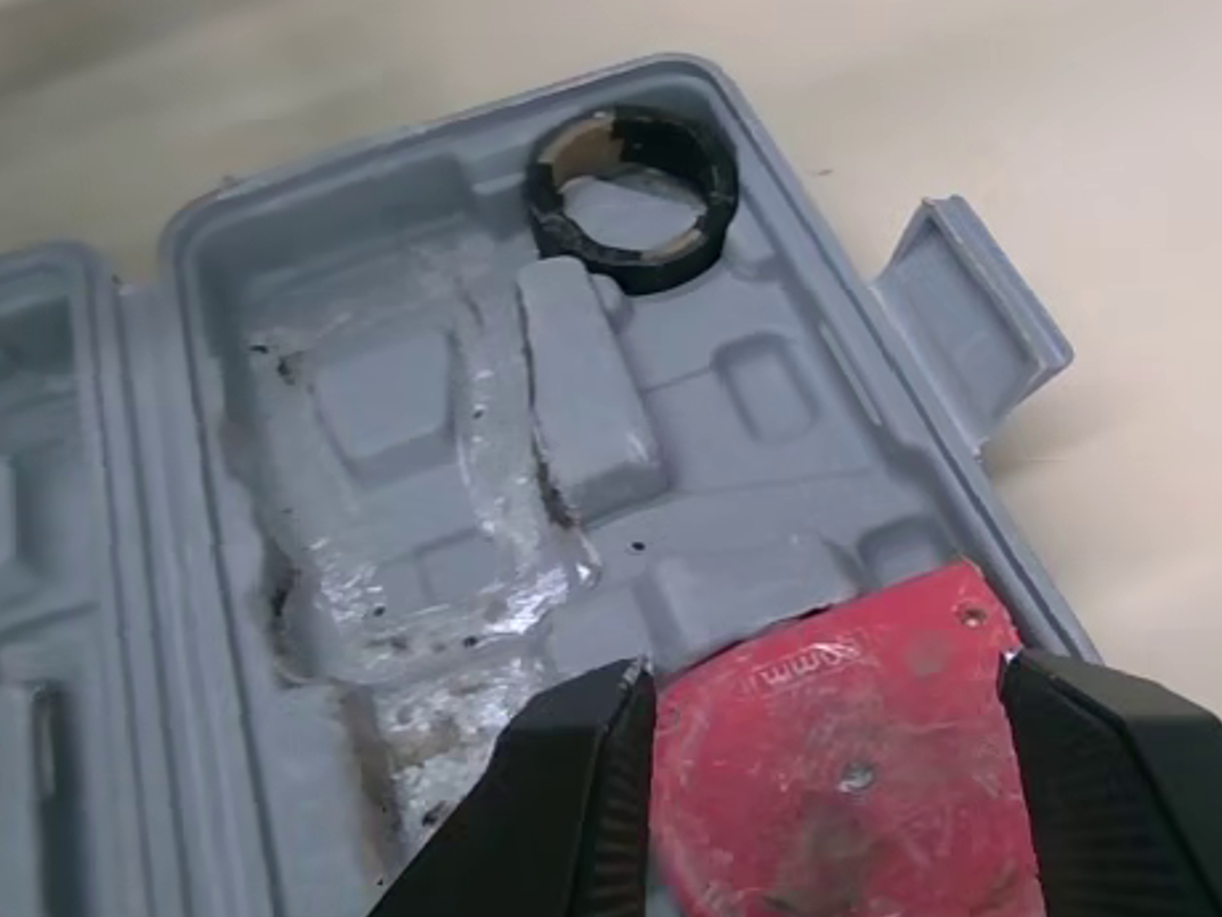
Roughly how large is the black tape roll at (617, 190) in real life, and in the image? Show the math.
Real span ≈ 4.3 cm
Edge pixels: (531, 160), (724, 229)
Apparent span = √((724 − 531)² + (229 − 160)²) = 205 px
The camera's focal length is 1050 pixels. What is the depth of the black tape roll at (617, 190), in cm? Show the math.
Distance from the camera = focal length × real span ÷ apparent span = 1050 × 4.3 ÷ 205 = 22.0 cm
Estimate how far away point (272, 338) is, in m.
0.212
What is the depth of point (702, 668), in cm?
15.6
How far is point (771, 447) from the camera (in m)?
0.187
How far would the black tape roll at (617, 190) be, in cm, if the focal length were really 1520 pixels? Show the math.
Distance from the camera = focal length × real span ÷ apparent span = 1520 × 4.3 ÷ 205 = 31.9 cm
